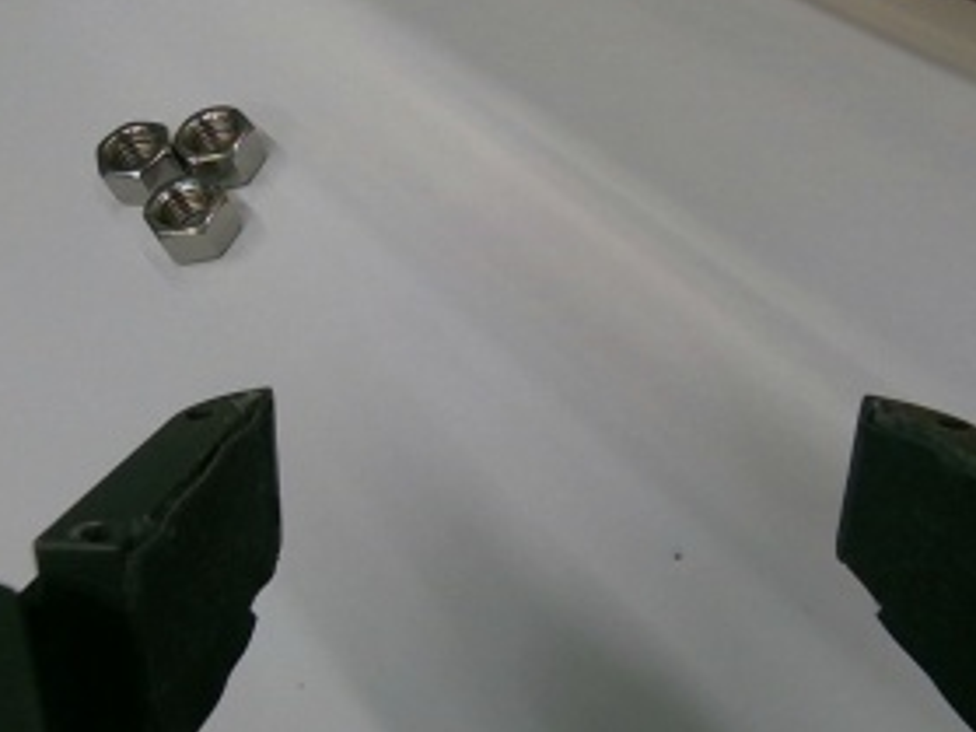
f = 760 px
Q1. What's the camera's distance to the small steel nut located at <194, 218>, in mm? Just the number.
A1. 207

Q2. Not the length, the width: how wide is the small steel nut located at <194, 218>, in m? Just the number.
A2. 0.025

